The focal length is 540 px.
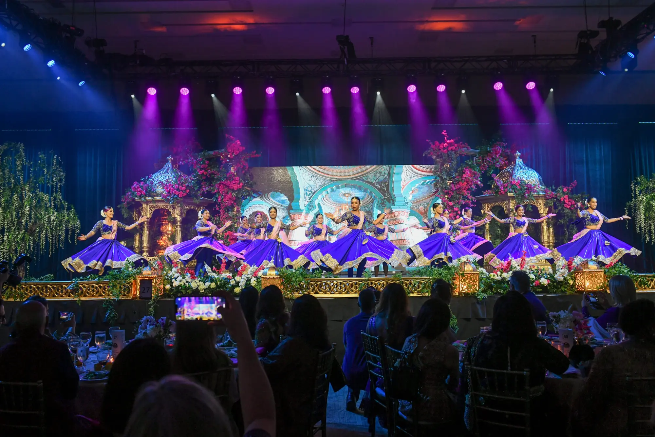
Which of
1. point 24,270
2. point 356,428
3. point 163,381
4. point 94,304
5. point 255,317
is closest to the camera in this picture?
point 163,381

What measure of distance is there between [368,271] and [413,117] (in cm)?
409

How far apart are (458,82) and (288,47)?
374 cm

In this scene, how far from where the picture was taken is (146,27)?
1068 centimetres

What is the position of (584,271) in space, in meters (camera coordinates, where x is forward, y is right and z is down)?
(7.34, 3.50, 0.73)

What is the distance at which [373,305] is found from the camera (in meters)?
4.74

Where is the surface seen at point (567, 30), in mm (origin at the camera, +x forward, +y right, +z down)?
(10969, 4872, -3823)

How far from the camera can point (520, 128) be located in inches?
500

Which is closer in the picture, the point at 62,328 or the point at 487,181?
the point at 62,328

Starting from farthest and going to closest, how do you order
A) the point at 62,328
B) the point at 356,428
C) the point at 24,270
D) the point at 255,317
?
the point at 24,270 → the point at 62,328 → the point at 356,428 → the point at 255,317

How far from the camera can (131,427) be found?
0.95 metres

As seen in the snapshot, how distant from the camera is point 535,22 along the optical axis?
416 inches

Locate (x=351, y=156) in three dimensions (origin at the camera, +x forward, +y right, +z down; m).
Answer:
(12.70, 0.57, -1.46)

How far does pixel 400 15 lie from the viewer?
1023 cm

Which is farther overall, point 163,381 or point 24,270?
point 24,270

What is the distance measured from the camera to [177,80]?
11102 millimetres

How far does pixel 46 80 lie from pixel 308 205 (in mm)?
6534

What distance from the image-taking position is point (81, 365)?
12.0 ft

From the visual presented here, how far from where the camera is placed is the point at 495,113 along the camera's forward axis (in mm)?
12211

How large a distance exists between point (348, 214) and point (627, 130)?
7.53 m

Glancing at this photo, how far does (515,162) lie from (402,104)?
289cm

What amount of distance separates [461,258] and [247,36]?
6422 millimetres

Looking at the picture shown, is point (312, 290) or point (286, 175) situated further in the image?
point (286, 175)
